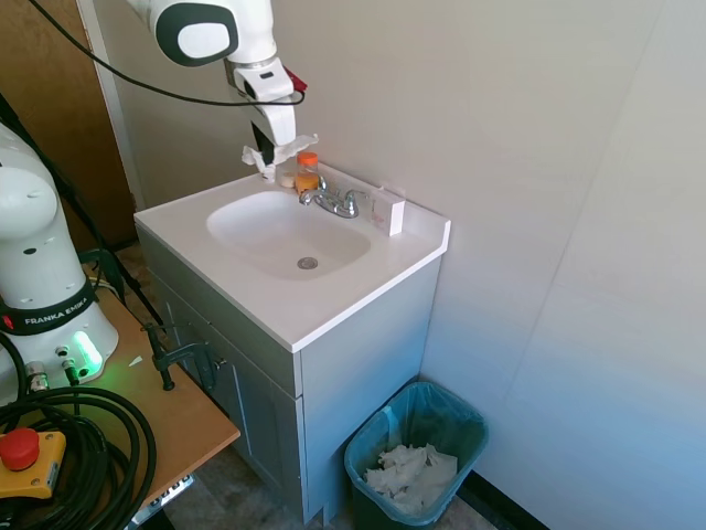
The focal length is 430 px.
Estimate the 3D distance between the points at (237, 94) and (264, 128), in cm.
10.4
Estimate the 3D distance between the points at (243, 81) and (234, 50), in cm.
5.3
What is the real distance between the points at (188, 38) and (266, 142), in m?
0.24
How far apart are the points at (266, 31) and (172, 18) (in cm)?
13.8
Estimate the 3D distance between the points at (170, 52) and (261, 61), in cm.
13.6
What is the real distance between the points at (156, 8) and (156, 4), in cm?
0.6
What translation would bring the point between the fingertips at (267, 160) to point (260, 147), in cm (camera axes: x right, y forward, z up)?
-0.5, -3.8, 1.6
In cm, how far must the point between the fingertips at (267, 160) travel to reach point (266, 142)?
5.4
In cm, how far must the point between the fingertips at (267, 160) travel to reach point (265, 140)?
6.0
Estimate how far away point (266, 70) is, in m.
0.69
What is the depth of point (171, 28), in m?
0.58
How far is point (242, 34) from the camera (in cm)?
64.1
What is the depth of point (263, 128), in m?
0.75
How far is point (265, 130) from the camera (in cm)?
74.6
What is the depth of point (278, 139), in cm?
72.5
